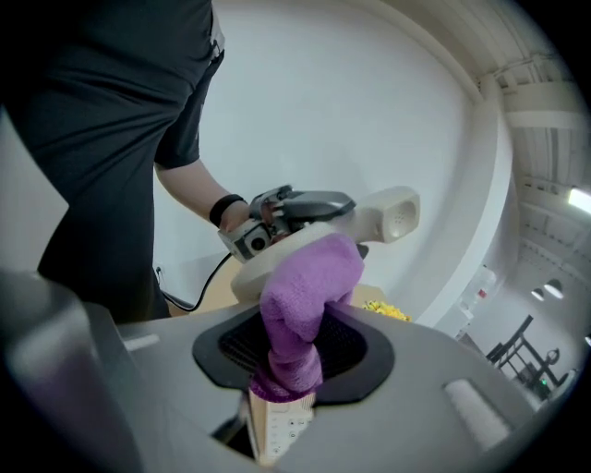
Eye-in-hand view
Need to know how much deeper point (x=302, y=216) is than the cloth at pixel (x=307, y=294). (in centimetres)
About 7.4 cm.
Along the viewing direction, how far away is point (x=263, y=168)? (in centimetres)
About 61.6 cm from the camera.
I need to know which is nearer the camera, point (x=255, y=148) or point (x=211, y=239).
Should be point (x=255, y=148).
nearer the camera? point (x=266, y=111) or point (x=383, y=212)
That would be point (x=383, y=212).
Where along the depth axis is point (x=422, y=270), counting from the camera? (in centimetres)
85.1 cm or so.
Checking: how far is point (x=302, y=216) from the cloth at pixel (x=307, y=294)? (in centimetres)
My estimate is 9.3 cm.
